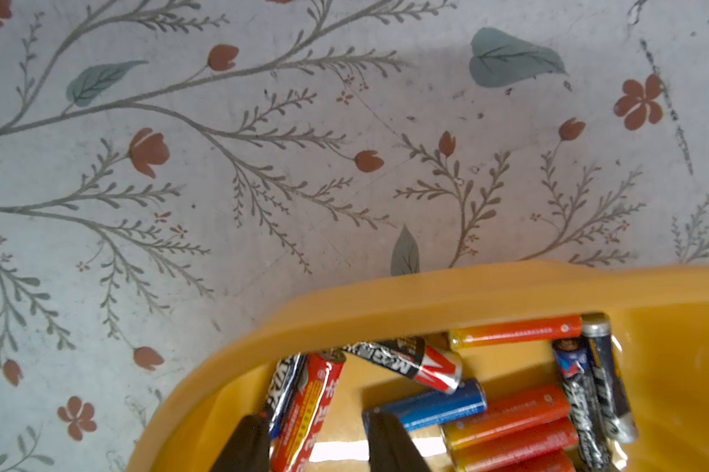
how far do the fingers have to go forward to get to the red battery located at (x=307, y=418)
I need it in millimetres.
Around 24 millimetres

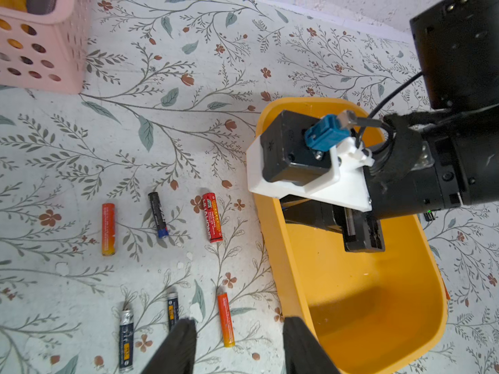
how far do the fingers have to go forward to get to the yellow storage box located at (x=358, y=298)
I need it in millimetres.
Around 125 millimetres

